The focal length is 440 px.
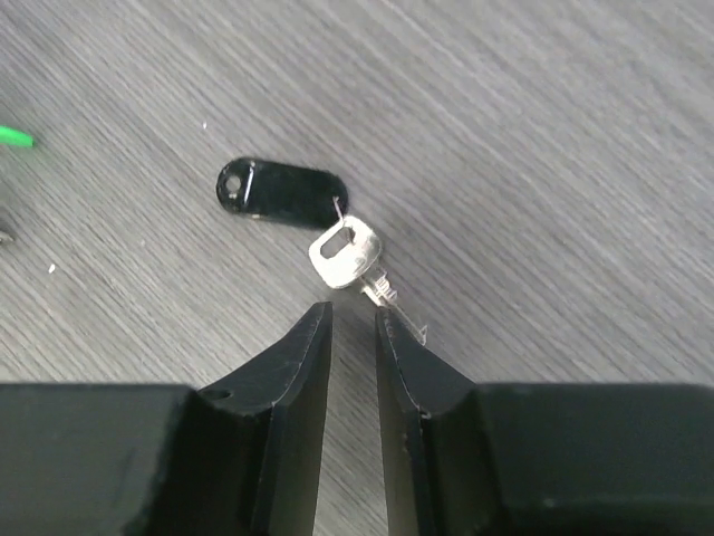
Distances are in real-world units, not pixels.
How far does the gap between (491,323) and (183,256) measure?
114mm

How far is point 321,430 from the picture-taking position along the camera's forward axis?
12.7 centimetres

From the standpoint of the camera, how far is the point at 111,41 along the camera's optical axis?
0.539ft

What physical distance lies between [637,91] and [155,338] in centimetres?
19.6

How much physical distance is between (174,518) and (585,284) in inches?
6.01

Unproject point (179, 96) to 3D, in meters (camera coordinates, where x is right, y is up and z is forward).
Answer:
(-0.067, 0.064, 0.162)

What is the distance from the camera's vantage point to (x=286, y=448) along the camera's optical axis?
0.06 meters

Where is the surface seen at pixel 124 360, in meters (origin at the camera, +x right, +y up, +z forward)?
(-0.086, -0.034, 0.158)

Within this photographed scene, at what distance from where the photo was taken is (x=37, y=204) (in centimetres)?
16.2

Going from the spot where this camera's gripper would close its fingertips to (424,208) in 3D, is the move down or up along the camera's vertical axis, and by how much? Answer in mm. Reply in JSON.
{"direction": "up", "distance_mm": 39}

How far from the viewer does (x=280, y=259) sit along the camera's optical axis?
6.23 inches

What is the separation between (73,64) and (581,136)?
192mm

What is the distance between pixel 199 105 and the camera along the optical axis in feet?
0.53

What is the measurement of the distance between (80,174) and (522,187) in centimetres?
16.3

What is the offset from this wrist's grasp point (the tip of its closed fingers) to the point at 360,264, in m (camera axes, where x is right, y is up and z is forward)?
(0.004, 0.019, 0.004)

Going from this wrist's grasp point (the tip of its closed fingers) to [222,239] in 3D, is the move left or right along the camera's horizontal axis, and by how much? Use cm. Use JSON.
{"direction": "left", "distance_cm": 4.7}

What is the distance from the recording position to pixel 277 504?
0.07 meters

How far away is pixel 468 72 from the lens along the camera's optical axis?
15.9cm

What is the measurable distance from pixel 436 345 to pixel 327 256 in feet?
0.17

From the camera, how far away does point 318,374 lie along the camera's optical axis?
0.11m

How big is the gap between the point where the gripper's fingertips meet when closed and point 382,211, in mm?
40

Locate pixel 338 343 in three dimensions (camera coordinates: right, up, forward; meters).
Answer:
(-0.007, -0.027, 0.156)
